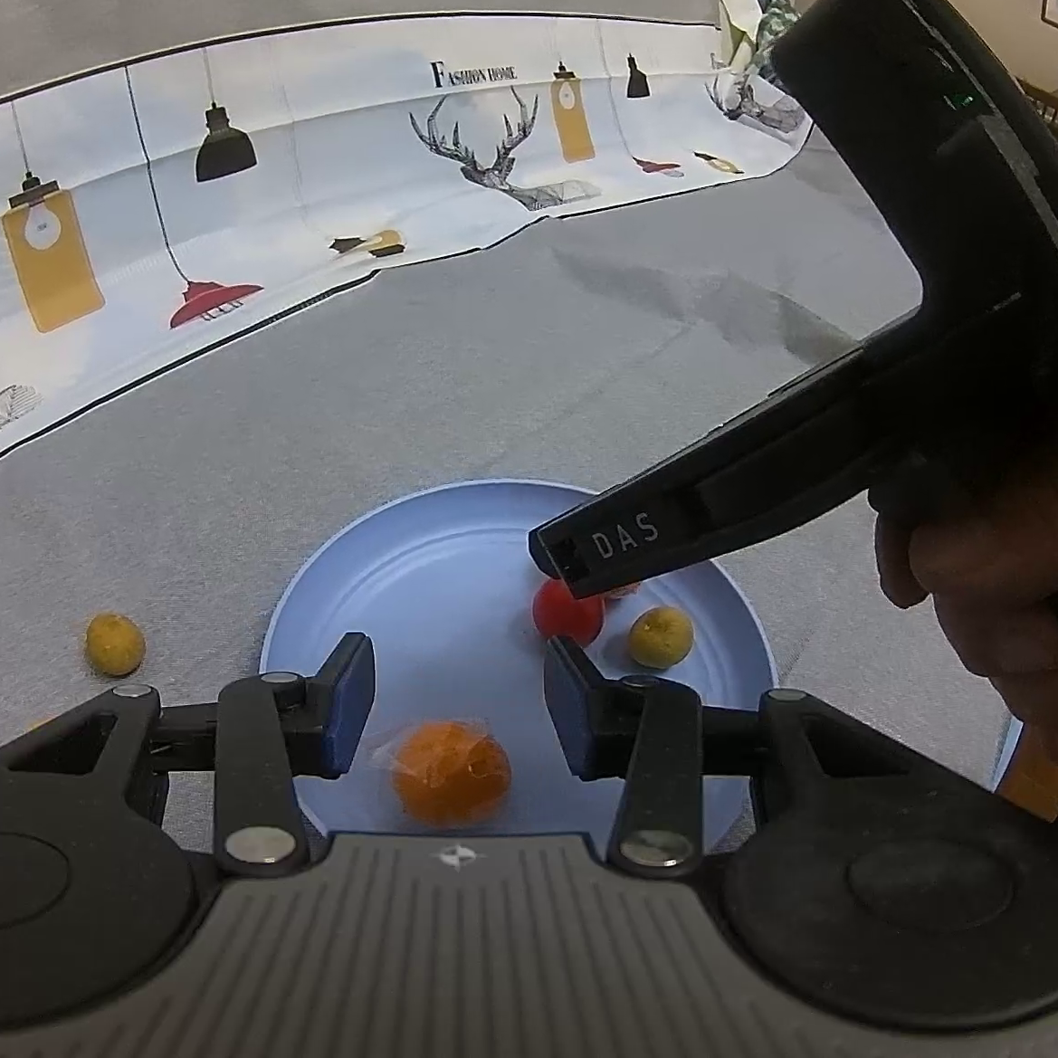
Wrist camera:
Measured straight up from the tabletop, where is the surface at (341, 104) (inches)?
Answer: 4.3 in
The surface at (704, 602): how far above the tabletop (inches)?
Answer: 0.6 in
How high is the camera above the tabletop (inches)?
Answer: 9.7 in
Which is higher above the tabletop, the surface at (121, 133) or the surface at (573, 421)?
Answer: the surface at (121, 133)
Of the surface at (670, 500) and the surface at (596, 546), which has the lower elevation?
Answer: the surface at (596, 546)
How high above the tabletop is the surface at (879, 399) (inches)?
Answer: 7.5 in
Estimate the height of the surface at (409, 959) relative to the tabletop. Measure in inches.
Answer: 7.3 in
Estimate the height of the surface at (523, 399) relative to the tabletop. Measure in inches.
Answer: 0.0 in
